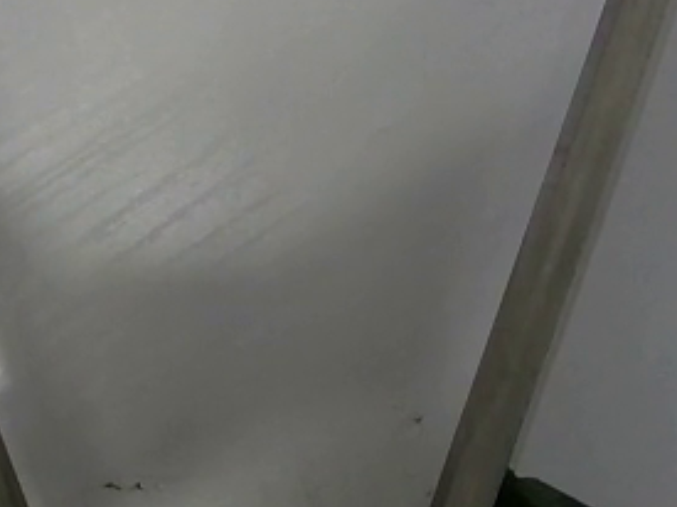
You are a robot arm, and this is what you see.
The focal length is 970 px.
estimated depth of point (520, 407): 15 centimeters
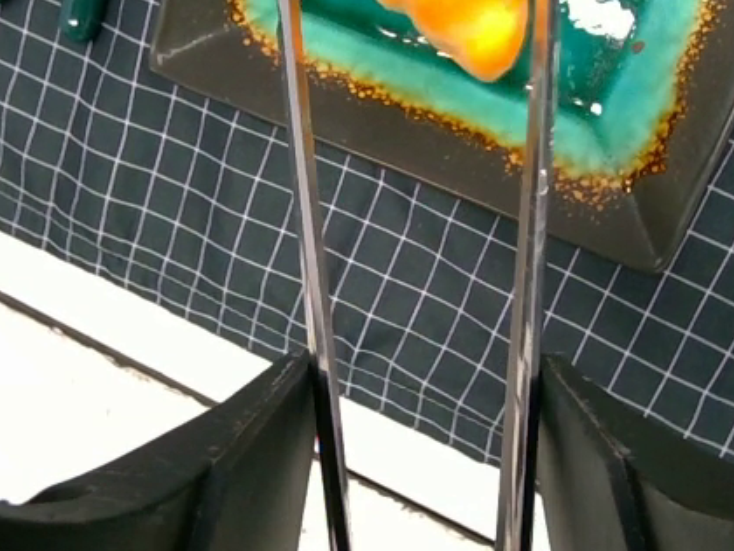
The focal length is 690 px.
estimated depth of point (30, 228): 33 centimeters
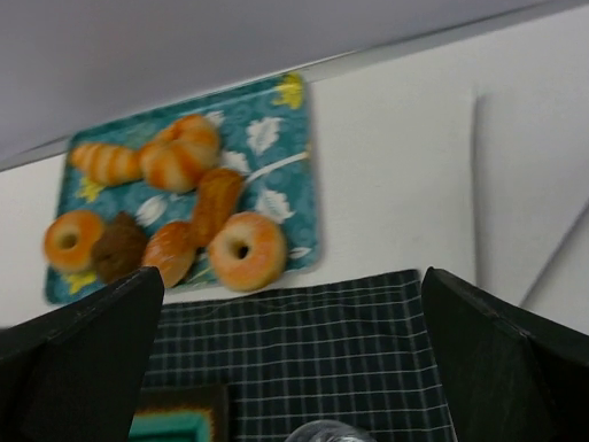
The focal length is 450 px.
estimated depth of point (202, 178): 53 centimeters
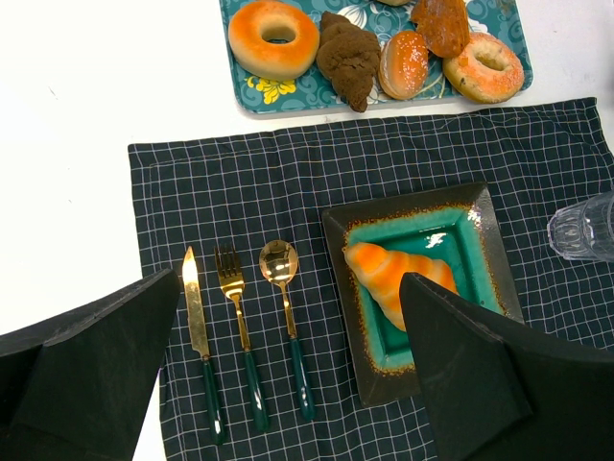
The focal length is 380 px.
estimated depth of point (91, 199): 38 centimeters
